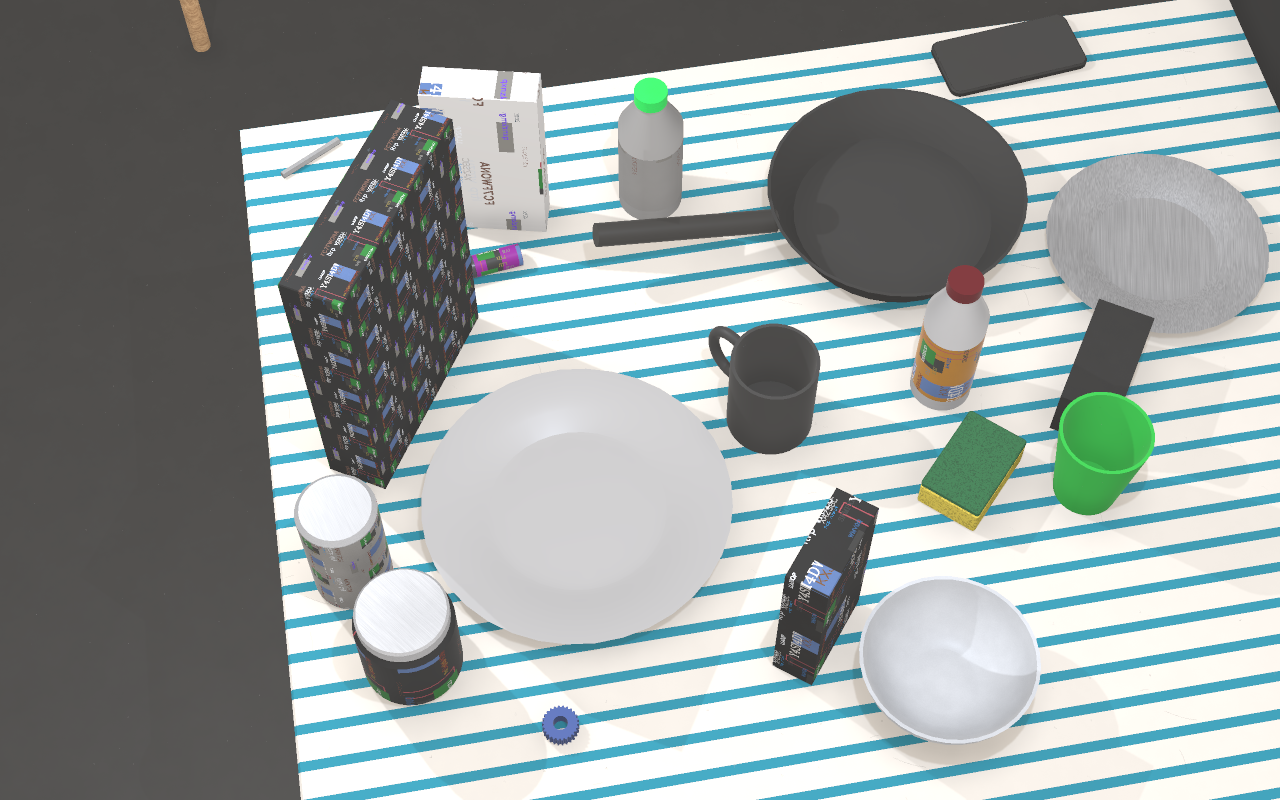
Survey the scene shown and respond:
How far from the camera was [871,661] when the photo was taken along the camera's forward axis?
1561 millimetres

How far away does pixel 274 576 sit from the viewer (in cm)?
265.7

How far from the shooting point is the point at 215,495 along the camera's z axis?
2722 millimetres

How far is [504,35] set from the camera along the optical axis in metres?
3.16

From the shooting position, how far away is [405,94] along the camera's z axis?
3.10m

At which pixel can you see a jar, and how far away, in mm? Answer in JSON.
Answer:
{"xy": [407, 636], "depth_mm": 1495}

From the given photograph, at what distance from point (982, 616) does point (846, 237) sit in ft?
1.34

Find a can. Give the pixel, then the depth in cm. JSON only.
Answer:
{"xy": [341, 536], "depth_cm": 151.4}

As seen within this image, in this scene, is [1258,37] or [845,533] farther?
[1258,37]

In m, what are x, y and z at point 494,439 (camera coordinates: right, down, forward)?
(-0.127, 0.034, 1.687)

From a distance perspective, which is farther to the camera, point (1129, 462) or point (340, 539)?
point (1129, 462)

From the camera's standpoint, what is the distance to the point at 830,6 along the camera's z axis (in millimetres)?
3193

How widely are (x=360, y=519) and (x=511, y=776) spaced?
0.780ft

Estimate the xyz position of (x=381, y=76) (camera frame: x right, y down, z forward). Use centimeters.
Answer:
(-41.7, -52.1, 311.7)

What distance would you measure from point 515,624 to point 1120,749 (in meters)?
0.50

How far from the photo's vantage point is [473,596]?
160.2cm

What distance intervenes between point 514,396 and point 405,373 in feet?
0.40

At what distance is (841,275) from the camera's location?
178.4 centimetres

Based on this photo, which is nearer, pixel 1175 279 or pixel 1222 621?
pixel 1222 621
